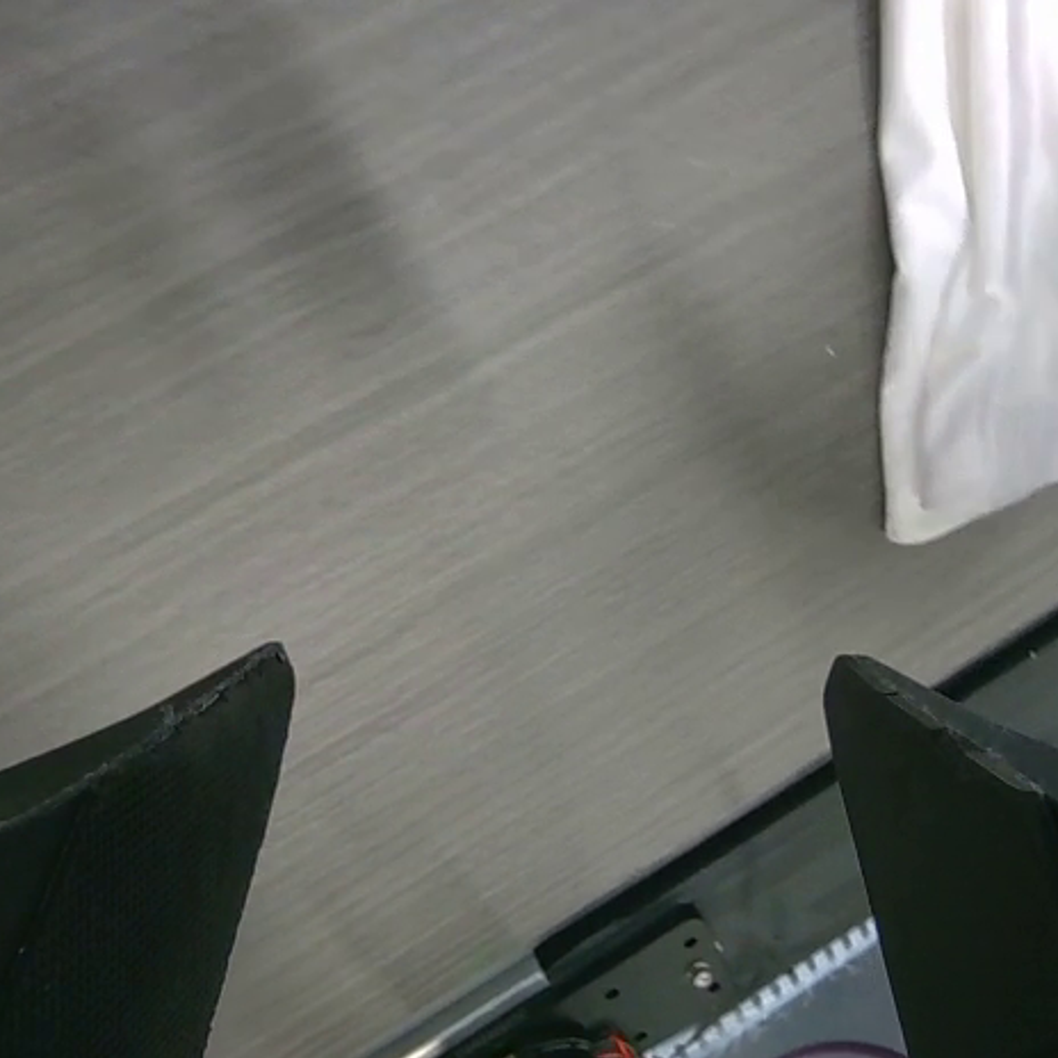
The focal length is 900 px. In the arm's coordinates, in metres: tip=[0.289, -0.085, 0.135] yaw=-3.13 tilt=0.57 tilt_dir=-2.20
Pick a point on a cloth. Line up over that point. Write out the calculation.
Cloth: at (1056, 135)
Going straight down, the gripper lands at: (414, 448)
Gap right in the picture ~ 0.198 m
Gap up in the picture ~ 0.082 m
Picture right, in the arm's axes = (cos(yaw), sin(yaw)) = (cos(-3.13), sin(-3.13)) = (-1.000, -0.012)
Picture up, in the arm's axes = (-sin(yaw), cos(yaw)) = (0.012, -1.000)
Move = gap right * picture right + gap up * picture up = 0.198 * (-1.000, -0.012) + 0.082 * (0.012, -1.000) = (-0.197, -0.084) m
Goal = tip + move = (0.289, -0.085) + (-0.197, -0.084) = (0.092, -0.169) m
Distance to move = sqrt((-0.197)**2 + (-0.084)**2) = 0.214 m
Already lined up (within 0.02 m)? 0.214 >= 0.02, so no
